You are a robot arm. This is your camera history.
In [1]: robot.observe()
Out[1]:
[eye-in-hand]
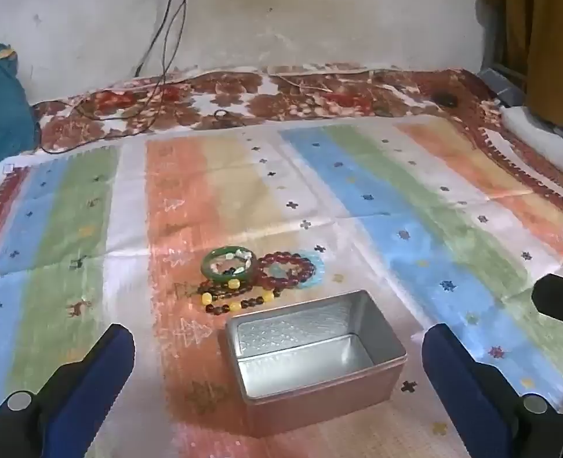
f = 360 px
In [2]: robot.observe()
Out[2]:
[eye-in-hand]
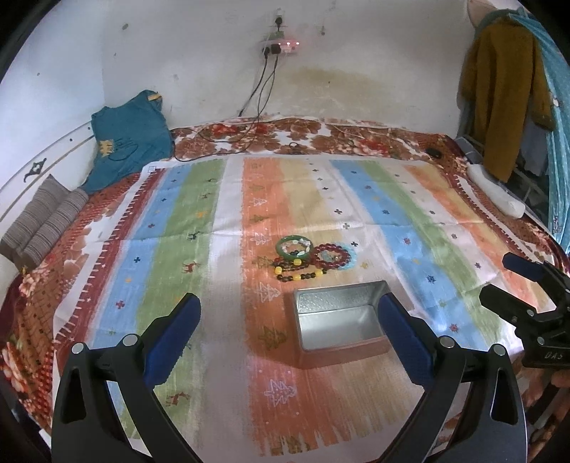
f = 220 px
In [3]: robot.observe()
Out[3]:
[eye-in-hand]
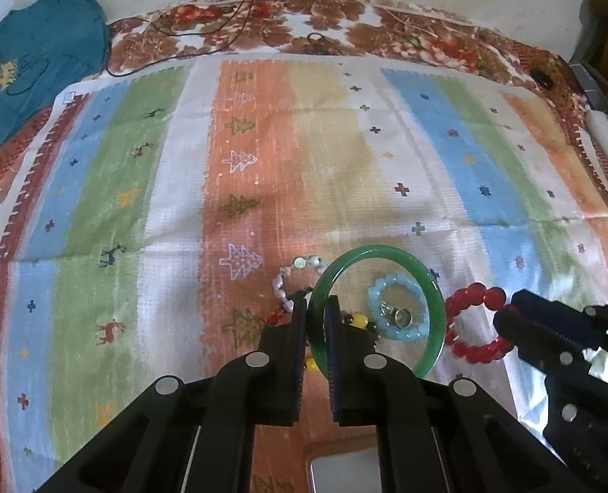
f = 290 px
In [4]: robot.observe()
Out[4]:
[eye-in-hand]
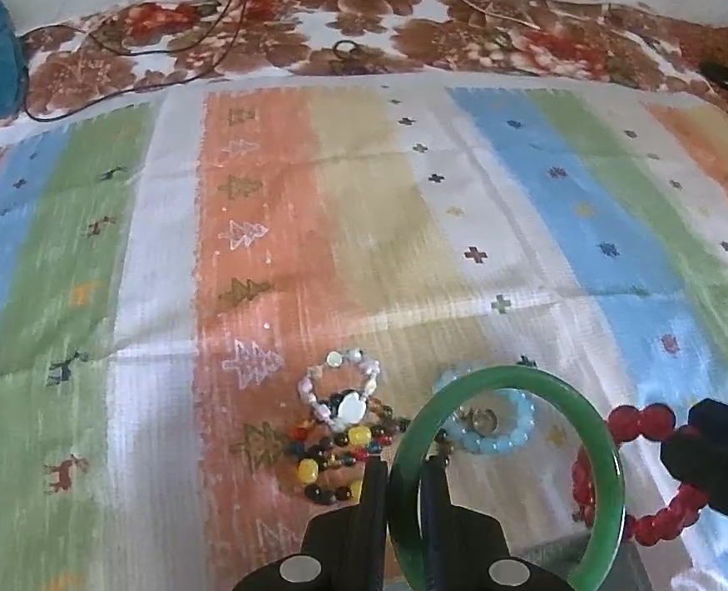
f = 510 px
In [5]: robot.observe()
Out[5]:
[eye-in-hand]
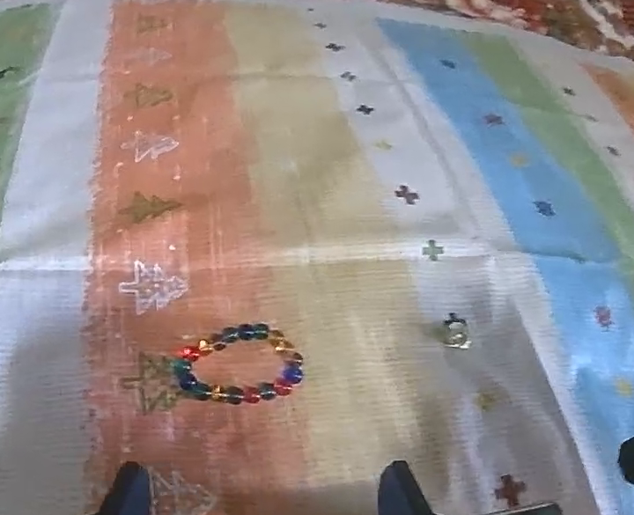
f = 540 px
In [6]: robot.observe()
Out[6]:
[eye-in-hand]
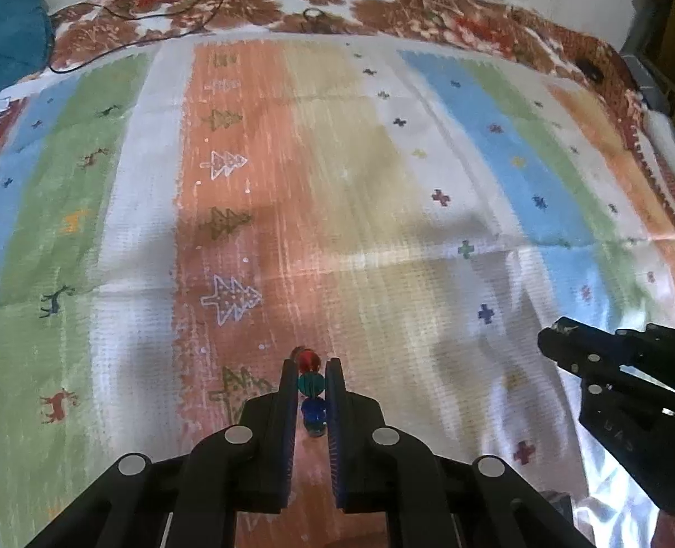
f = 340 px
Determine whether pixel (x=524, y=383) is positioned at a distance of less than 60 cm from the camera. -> Yes.
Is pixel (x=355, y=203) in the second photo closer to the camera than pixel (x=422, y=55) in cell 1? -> Yes.
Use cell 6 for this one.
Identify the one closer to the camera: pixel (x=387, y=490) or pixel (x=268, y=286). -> Pixel (x=387, y=490).
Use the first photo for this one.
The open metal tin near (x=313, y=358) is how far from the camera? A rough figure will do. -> About 35 cm.
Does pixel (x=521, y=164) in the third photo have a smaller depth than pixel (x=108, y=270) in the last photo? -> No.
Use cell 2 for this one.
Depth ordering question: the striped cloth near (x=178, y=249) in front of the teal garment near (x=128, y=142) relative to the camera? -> Yes.
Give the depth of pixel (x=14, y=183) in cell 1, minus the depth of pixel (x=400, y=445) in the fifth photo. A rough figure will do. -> 33 cm.
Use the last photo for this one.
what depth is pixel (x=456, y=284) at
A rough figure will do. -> About 26 cm.
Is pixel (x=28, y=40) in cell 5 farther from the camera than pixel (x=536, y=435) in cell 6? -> Yes.
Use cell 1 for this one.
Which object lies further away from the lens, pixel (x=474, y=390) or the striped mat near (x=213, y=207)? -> The striped mat near (x=213, y=207).
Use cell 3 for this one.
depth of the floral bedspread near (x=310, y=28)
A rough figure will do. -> About 55 cm.
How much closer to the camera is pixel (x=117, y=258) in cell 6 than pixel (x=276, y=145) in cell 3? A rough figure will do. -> 13 cm.
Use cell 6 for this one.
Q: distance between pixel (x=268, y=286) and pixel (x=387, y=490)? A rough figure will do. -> About 19 cm.
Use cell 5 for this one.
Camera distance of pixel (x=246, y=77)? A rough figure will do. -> About 49 cm.
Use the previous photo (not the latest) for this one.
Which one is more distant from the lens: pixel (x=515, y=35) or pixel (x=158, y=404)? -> Pixel (x=515, y=35).
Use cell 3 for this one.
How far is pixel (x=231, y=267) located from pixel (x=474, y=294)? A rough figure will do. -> About 21 cm.
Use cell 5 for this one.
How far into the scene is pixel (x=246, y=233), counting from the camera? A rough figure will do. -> About 36 cm.
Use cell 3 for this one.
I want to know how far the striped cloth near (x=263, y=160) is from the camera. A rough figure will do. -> About 34 cm.
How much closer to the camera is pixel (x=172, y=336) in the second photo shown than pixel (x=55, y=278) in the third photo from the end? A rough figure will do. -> 32 cm.
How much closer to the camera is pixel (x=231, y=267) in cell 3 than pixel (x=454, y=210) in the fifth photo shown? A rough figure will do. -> 14 cm.
